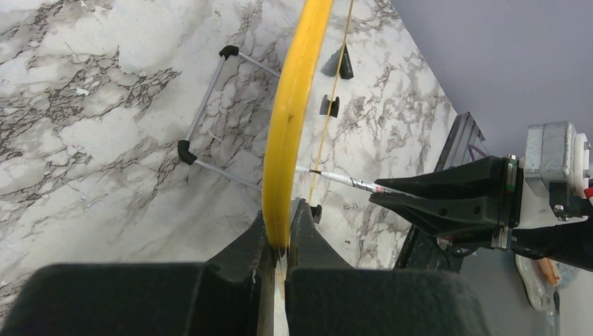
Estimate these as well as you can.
What is the lateral distance, with direction, from the gripper tips to the marker?
Answer:
About 0.072 m to the right, I think.
How much farther forward along the tool axis is the marker than the fingertips?
Answer:
About 0.116 m.
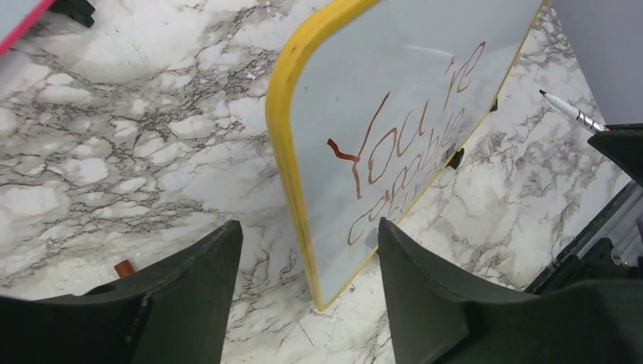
What is the lateral distance, with direction, from the gripper tips to the marker at x=592, y=125?
Answer:
About 0.274 m to the right, I think.
How much farther forward along the tool axis is the marker at x=592, y=125 than the fingertips?
Answer:
About 0.169 m.
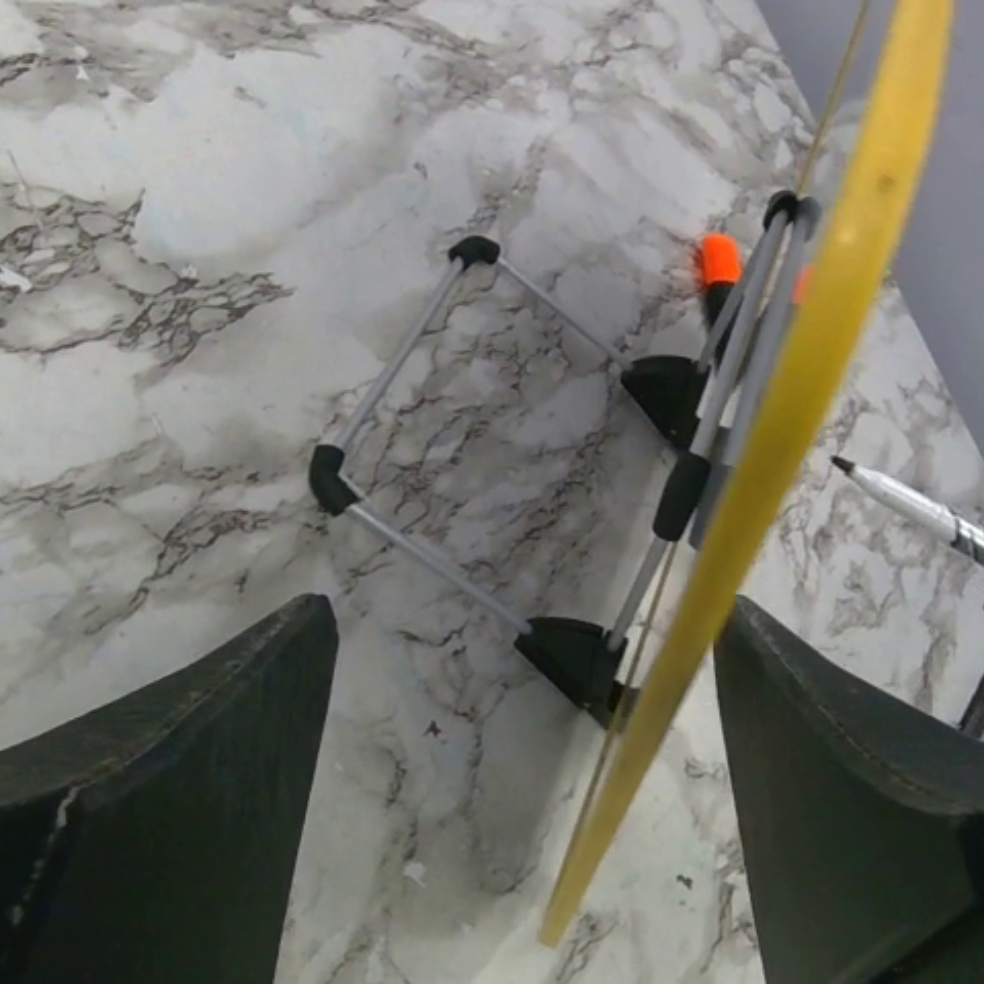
What is the lateral distance, with direction, from the gripper tips to the marker at x=950, y=527?
Answer:
About 0.120 m to the right, I think.
How much farther forward along the tool axis is the marker at x=950, y=527 than the fingertips?
Answer:
About 0.077 m.
